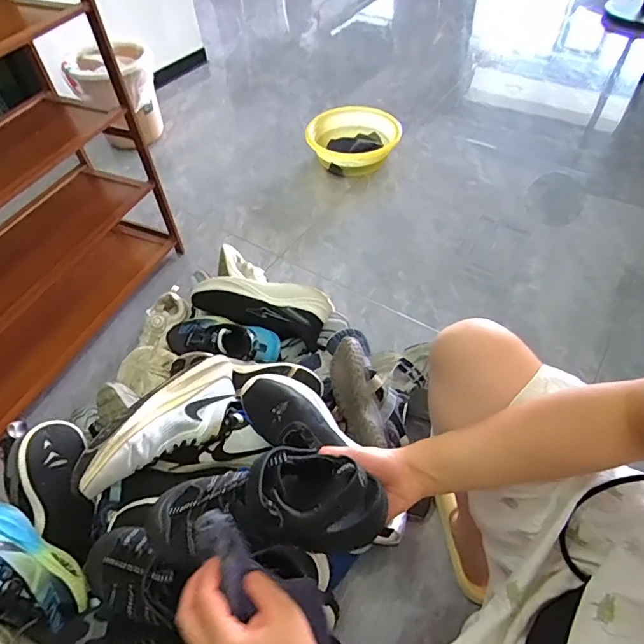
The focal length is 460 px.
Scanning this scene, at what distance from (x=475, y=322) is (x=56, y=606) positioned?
69.0 cm

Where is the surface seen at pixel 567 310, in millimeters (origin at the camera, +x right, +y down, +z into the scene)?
(571, -27, 1072)

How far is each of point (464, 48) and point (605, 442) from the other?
2328 mm

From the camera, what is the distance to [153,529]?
0.45 m

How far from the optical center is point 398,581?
0.75 m

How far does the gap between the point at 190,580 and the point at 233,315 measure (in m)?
0.59

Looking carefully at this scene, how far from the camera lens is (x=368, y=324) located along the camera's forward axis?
1.09m

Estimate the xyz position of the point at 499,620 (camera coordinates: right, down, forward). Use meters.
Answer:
(0.174, 0.291, 0.450)

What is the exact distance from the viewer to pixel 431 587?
74.5 cm

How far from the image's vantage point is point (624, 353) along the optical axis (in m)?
1.00

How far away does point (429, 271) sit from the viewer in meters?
1.16

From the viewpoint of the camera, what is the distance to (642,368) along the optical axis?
0.98m

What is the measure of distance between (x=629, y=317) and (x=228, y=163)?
120.0cm

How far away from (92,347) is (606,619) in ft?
3.40

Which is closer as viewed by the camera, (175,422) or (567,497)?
(567,497)

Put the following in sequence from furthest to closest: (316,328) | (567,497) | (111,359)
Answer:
(111,359) → (316,328) → (567,497)

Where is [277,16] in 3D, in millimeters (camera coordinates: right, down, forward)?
(-240, -1633, 2464)

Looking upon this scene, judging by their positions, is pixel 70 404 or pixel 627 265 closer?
pixel 70 404

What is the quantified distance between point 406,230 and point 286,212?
0.36m

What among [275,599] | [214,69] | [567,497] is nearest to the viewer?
[275,599]

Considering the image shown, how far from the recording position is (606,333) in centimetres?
103.6

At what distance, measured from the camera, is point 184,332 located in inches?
35.85

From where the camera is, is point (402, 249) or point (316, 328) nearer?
point (316, 328)
